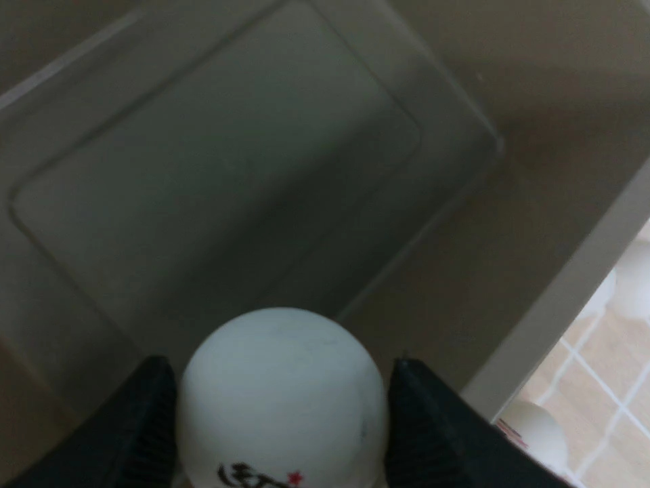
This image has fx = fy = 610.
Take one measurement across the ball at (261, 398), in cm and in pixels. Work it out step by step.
Actual size: about 3.7 cm
Edge pixels: (179, 398), (385, 398)
Size in pixels = 385 - 179 = 206 px
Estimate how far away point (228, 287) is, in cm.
26.5
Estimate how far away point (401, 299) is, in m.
0.266
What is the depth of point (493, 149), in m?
0.324
